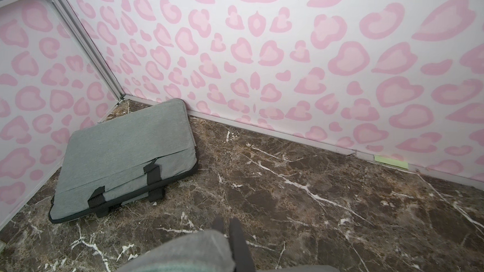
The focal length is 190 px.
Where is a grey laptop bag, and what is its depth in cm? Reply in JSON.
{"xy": [126, 156], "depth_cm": 54.6}
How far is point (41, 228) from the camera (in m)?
0.488
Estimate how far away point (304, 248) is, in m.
0.398
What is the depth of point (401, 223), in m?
0.404
